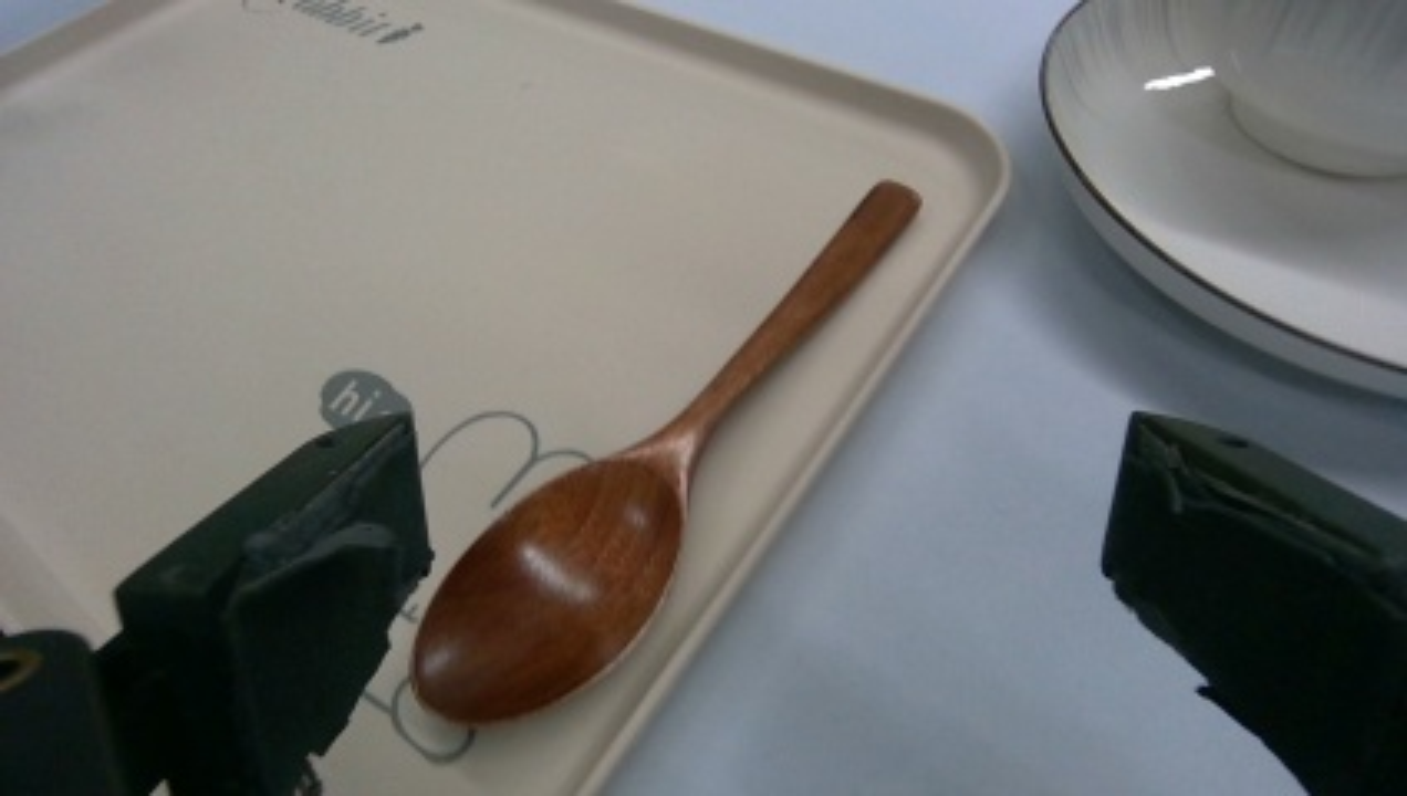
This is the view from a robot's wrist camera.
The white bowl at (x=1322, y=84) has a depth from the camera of 176 mm.
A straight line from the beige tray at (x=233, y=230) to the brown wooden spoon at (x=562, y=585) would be 187 mm long.
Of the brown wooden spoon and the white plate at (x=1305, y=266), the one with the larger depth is the white plate.
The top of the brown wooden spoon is 20 mm above the work surface.
